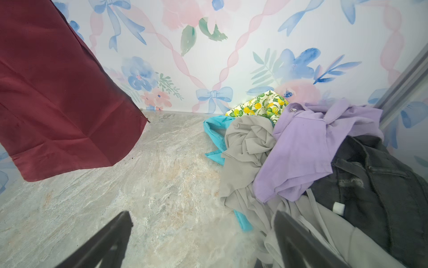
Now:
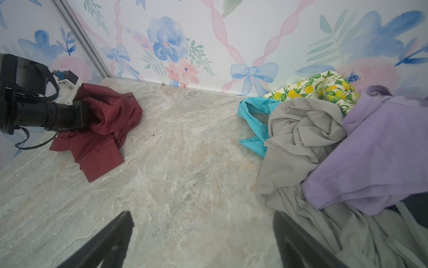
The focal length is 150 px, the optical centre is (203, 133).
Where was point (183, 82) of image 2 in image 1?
[158, 106]
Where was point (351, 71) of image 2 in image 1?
[286, 90]
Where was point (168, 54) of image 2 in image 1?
[142, 85]
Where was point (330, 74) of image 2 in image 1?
[270, 93]
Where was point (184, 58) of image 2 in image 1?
[156, 87]
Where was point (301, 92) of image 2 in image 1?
[253, 108]
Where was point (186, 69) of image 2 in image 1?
[159, 96]
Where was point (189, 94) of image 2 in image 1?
[164, 117]
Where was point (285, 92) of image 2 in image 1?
[241, 108]
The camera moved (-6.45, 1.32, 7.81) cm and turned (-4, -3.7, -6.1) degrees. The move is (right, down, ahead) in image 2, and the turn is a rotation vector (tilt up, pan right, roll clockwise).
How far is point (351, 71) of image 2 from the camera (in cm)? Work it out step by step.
Match in image 1: (286, 90)
Lens distortion: small
Without the rotation = (286, 90) rotated by (4, 3.7, 6.1) degrees = (306, 87)
Disparity in x = 306 − 351 = -45 px
Pixels from centre = 306 − 203 = 103 px
Depth = (focal length × move right − pixels from centre × move ahead) ÷ disparity = (150 × (-6.45) − 103 × 7.81) ÷ (-45) = (-967.5 − 804.43) ÷ (-45) = -1771.93 ÷ (-45) = 39.4 cm
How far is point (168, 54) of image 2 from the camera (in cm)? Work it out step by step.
Match in image 1: (142, 85)
Lens distortion: small, but non-square pixels can throw off triangulation
Depth ≈ 54.6 cm
